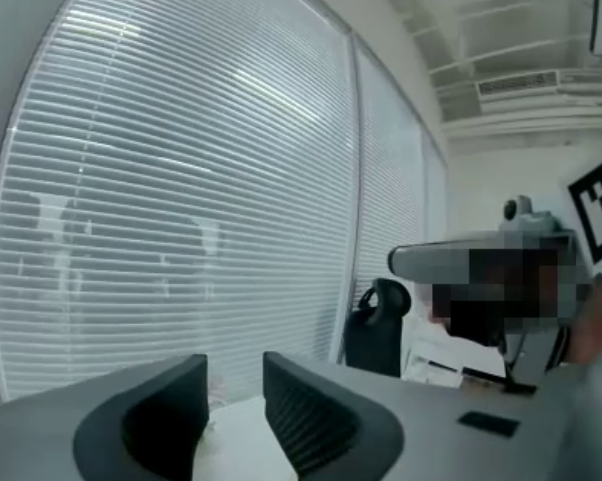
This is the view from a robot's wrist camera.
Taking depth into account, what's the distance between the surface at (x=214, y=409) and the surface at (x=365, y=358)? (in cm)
59.4 cm
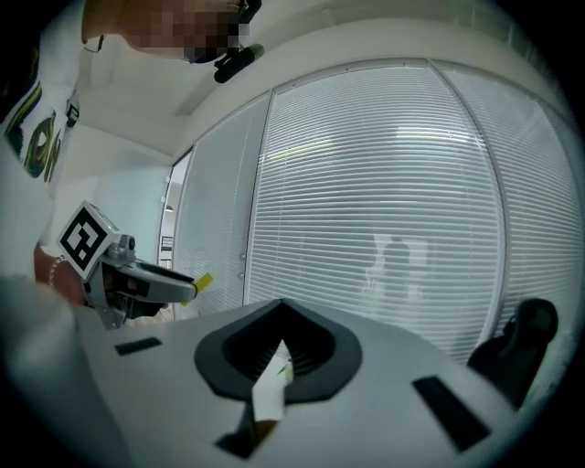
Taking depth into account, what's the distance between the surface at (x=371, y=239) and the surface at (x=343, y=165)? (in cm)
30.3 cm
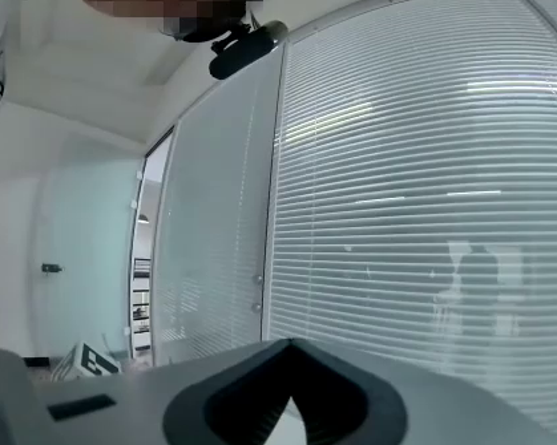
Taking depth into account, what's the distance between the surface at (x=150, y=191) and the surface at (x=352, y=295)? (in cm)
259.9 cm
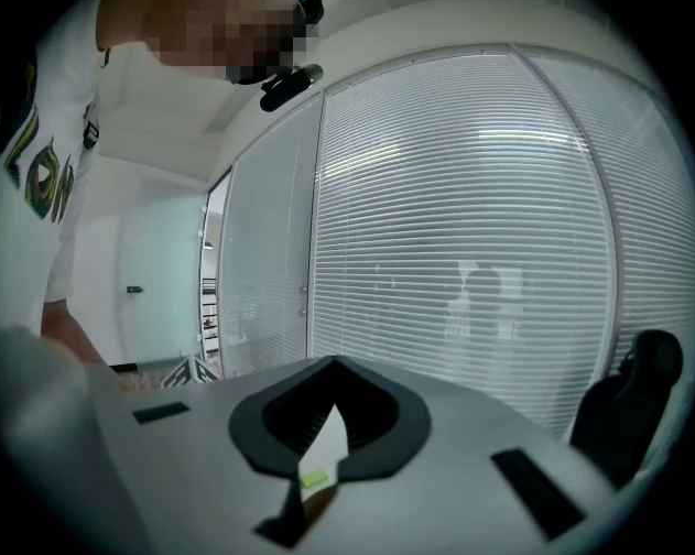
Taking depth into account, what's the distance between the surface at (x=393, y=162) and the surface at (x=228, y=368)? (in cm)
190.2 cm
